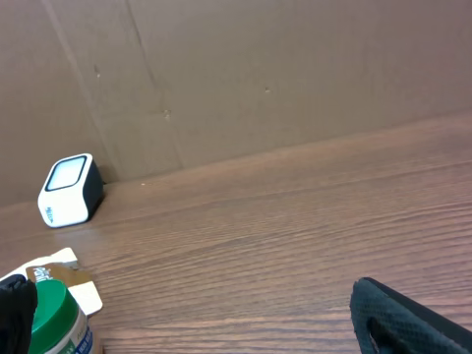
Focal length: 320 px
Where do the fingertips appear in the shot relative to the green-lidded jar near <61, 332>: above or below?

above

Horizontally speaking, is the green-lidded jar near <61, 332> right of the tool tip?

no

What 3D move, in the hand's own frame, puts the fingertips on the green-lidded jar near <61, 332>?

left by 11.1 centimetres, down by 14.9 centimetres and forward by 10.6 centimetres

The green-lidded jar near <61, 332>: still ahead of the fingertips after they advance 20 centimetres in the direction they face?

no

